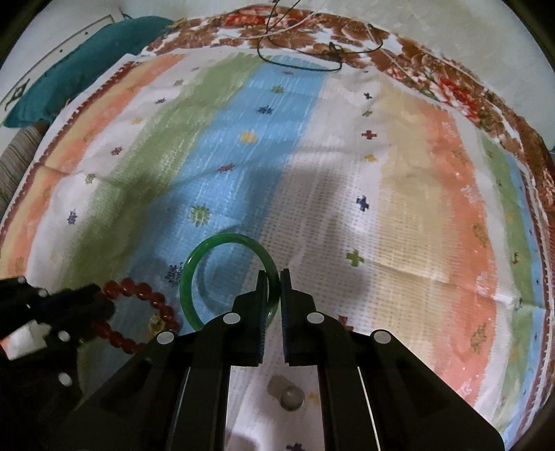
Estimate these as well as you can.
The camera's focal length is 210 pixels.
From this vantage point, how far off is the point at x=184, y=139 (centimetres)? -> 23.3 cm
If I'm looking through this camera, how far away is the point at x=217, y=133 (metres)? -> 0.237 m
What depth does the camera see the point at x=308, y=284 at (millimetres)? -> 163 mm
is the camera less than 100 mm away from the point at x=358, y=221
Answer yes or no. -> no
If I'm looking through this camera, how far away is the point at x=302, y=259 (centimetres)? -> 17.1 cm
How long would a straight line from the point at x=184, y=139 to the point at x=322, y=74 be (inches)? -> 10.7 in
